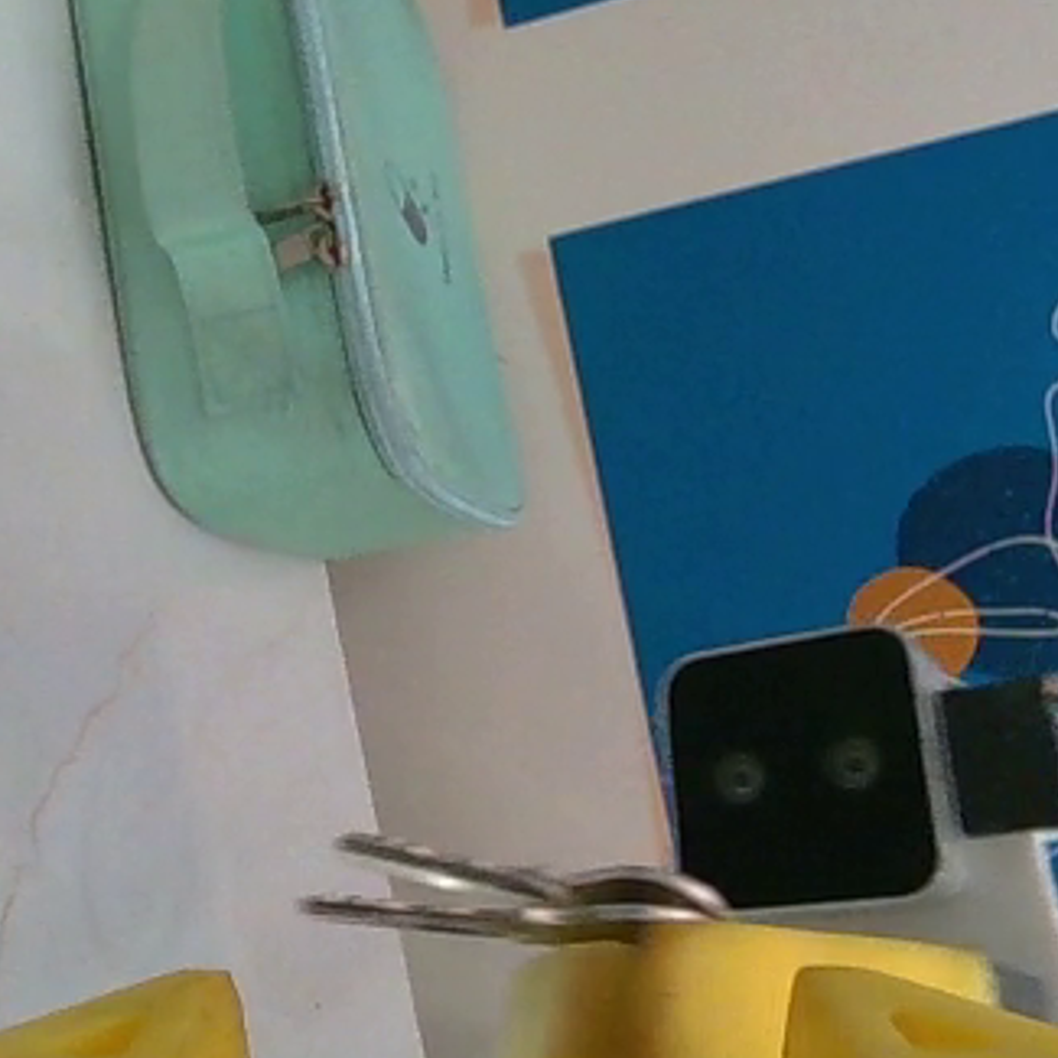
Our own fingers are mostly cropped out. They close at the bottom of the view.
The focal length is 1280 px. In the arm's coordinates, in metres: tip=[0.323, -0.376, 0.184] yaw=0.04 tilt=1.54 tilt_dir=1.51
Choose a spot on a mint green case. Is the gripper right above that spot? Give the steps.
Mint green case: pixel (284, 216)
Going straight down, the gripper lands: left of the picture
Gap right in the picture ≈ 0.024 m
Gap up in the picture ≈ 0.351 m
Picture right, in the arm's axes = (cos(yaw), sin(yaw)) = (cos(0.04), sin(0.04)) = (0.999, 0.040)
Picture up, in the arm's axes = (-sin(yaw), cos(yaw)) = (-0.040, 0.999)
Move = gap right * picture right + gap up * picture up = 0.024 * (0.999, 0.040) + 0.351 * (-0.040, 0.999) = (0.010, 0.352) m
Goal = tip + move = (0.323, -0.376) + (0.010, 0.352) = (0.333, -0.024) m
Length of the move = sqrt(0.010^2 + 0.352^2) = 0.352 m
Lined up (within 0.02 m)? 0.352 >= 0.02, so no
